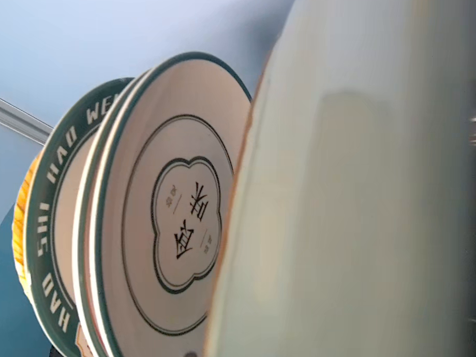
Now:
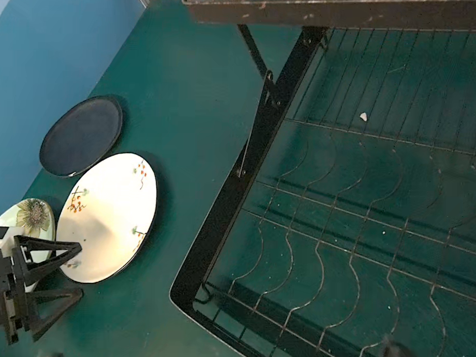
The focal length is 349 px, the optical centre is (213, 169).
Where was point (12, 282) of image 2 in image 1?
out of view
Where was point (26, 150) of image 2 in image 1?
out of view
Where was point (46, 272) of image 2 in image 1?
out of view
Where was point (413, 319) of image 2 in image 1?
out of view
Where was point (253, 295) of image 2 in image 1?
out of view
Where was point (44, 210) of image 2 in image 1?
out of view
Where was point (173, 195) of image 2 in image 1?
out of view
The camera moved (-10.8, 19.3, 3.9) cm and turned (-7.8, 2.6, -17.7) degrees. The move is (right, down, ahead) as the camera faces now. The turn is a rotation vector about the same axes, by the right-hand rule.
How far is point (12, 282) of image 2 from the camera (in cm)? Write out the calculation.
In image 1: out of view, so can't triangulate
Depth by eye ≈ 40.5 cm
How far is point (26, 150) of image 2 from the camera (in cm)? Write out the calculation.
In image 1: out of view, so can't triangulate
Depth by eye ≈ 71.4 cm
